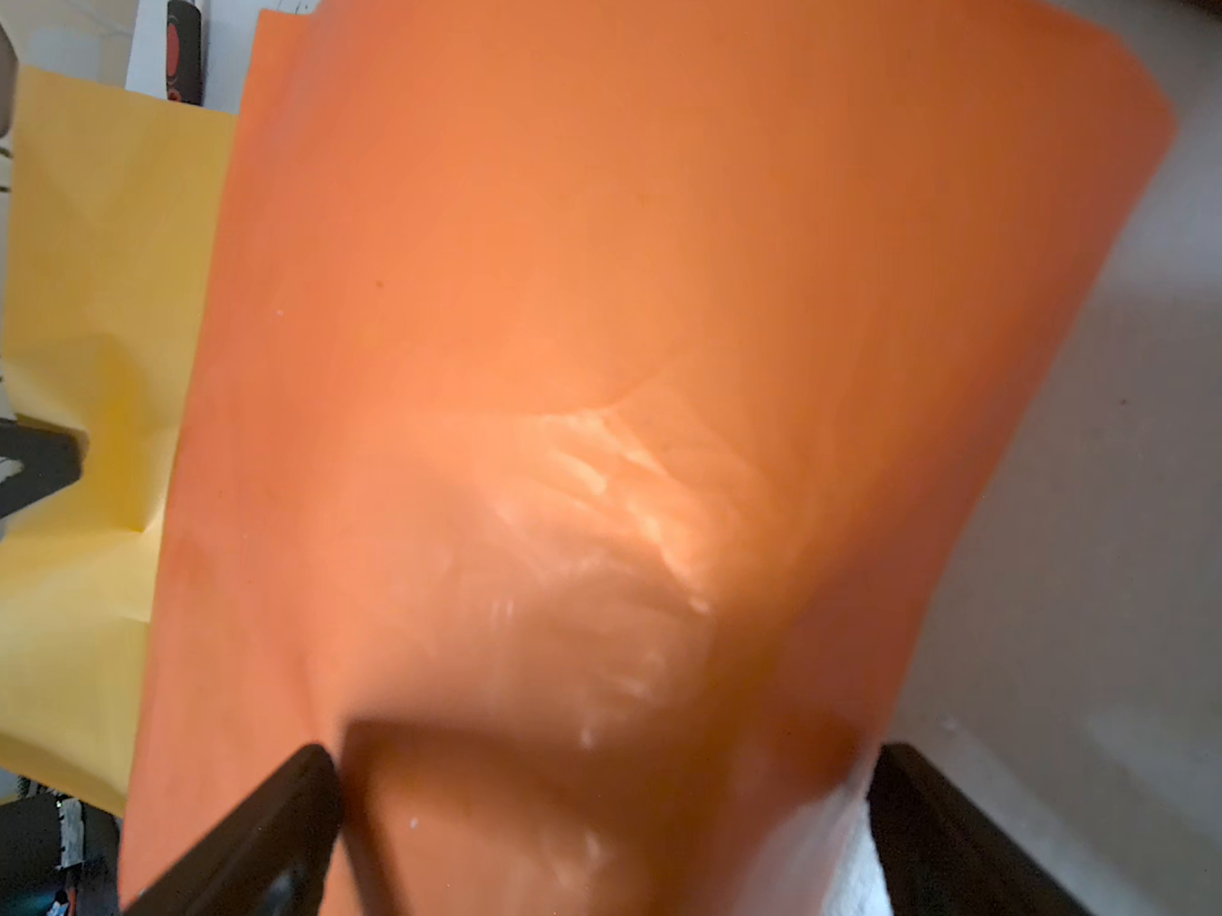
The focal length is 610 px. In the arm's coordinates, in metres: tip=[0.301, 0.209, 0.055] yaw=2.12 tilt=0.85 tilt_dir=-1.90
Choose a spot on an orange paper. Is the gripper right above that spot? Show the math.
Orange paper: at (681, 192)
Where the gripper would land: (734, 701)
Gap right in the picture ≈ 0.033 m (as if seen from straight overhead; perspective puts the point's pixel left of the landing spot)
Gap up in the picture ≈ 0.067 m
Picture right, in the arm's axes = (cos(yaw), sin(yaw)) = (cos(2.12), sin(2.12)) = (-0.522, 0.853)
Picture up, in the arm's axes = (-sin(yaw), cos(yaw)) = (-0.853, -0.522)
Move = gap right × picture right + gap up × picture up = 0.033 × (-0.522, 0.853) + 0.067 × (-0.853, -0.522) = (-0.074, -0.007) m
New position = tip + move = (0.301, 0.209) + (-0.074, -0.007) = (0.227, 0.202) m
Distance to move = √((-0.074)² + (-0.007)²) = 0.074 m
Lined up (within 0.02 m)? 0.074 ≥ 0.02, so no
